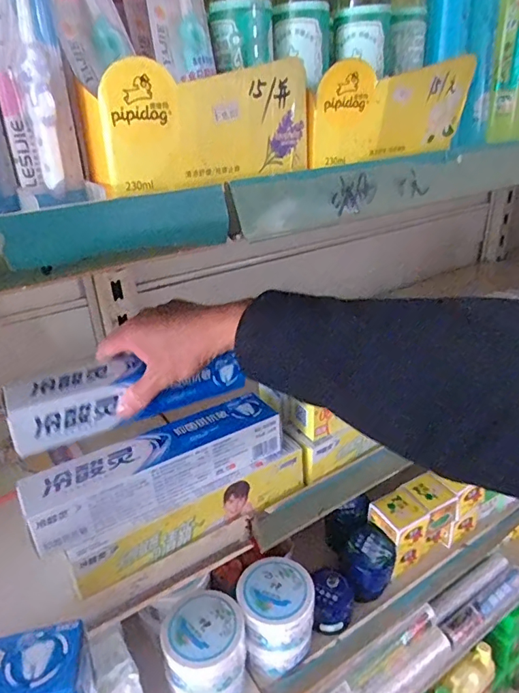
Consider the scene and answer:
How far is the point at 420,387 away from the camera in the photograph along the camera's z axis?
0.356 m

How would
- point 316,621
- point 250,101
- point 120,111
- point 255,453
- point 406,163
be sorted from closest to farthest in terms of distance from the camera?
point 120,111, point 250,101, point 406,163, point 255,453, point 316,621

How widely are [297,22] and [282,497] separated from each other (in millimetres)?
418

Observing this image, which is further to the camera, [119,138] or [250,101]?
[250,101]

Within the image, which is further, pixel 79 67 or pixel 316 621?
pixel 316 621

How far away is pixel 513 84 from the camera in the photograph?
0.504 metres

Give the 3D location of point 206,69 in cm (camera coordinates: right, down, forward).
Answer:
(-3.8, -19.9, 34.1)

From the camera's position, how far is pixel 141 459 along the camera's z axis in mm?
402

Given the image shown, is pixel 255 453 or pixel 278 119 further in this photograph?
pixel 255 453

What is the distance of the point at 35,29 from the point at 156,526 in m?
0.362

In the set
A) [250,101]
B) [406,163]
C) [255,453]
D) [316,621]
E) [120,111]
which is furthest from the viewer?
[316,621]

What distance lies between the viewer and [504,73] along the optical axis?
49.9 centimetres

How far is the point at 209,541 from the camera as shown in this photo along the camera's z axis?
43.3 centimetres

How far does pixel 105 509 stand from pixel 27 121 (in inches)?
11.25

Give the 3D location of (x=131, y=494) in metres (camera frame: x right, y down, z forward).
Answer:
(-0.105, 0.121, 0.389)

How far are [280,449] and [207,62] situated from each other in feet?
1.103

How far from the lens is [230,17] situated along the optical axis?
1.156 feet

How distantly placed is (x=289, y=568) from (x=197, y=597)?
0.121 metres

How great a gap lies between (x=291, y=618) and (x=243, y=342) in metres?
0.369

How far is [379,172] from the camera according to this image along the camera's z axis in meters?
0.369

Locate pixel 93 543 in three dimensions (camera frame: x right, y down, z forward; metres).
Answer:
(-0.133, 0.157, 0.380)

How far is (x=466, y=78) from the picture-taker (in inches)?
16.45

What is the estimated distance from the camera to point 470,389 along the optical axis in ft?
1.103
